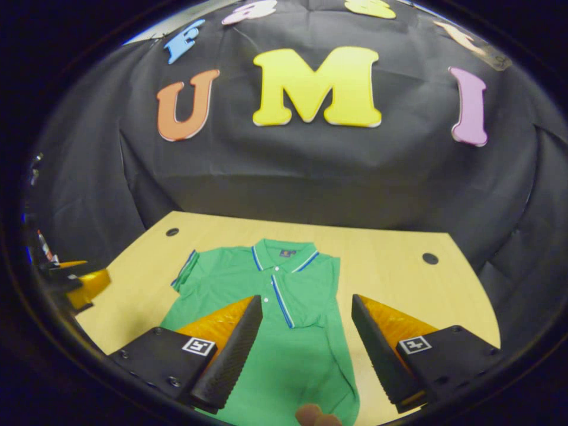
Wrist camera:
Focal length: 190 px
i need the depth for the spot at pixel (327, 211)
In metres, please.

Approx. 0.581m.

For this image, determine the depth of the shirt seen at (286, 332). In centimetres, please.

Approx. 27.6cm.

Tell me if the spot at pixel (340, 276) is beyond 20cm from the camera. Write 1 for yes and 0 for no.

1

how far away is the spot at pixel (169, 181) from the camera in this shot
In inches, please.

Approx. 25.8in.

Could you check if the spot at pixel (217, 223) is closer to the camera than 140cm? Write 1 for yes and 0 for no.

1

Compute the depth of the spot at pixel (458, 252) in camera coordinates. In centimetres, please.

Approx. 39.7cm.

